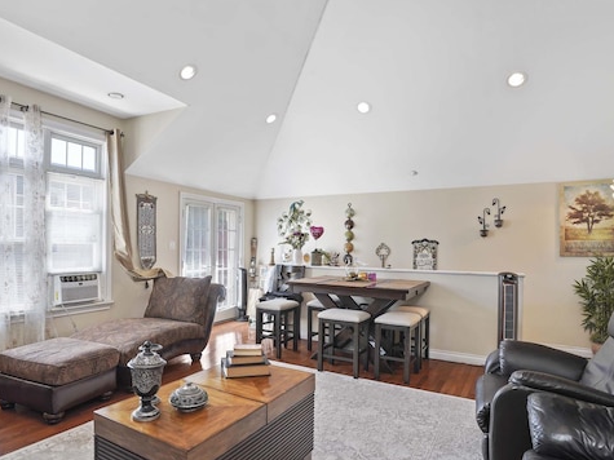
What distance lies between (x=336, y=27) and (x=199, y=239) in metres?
3.41

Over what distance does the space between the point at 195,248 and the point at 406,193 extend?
3.19 m

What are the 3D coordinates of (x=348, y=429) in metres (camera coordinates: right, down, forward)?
(0.28, 1.40, 2.75)

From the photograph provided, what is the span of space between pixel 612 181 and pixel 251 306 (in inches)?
184

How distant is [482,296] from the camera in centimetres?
451

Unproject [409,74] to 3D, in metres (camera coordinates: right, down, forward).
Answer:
(1.10, -1.71, 4.52)

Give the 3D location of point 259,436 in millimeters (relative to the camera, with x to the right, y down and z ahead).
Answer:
(-236, 996, 1846)

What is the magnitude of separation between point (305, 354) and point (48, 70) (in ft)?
12.9

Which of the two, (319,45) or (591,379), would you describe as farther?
(319,45)

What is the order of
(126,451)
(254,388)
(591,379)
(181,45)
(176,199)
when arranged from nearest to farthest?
(126,451) < (254,388) < (591,379) < (181,45) < (176,199)

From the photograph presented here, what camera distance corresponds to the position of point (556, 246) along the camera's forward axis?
16.6 ft

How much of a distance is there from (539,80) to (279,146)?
3.20 meters

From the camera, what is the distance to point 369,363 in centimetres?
432

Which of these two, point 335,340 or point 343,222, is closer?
point 335,340

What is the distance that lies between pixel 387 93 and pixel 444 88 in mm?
610

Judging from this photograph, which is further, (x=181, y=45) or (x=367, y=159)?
(x=367, y=159)

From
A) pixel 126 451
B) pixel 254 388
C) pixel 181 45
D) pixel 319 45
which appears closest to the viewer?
pixel 126 451

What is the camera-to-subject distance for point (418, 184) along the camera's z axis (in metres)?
5.68

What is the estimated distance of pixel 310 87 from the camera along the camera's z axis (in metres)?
4.94

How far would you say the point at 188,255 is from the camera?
221 inches

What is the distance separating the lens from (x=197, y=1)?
10.0 ft

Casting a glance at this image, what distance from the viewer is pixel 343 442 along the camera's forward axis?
2564 mm

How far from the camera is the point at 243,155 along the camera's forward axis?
5704 millimetres
